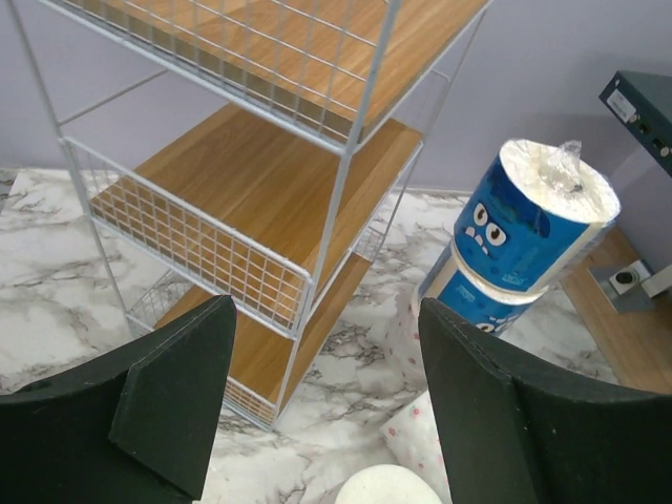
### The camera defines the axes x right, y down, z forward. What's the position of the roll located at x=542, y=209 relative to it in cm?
(16.4, -3.8, 32.9)

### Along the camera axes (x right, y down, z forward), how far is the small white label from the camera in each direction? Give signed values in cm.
(40.2, -21.8, 58.0)

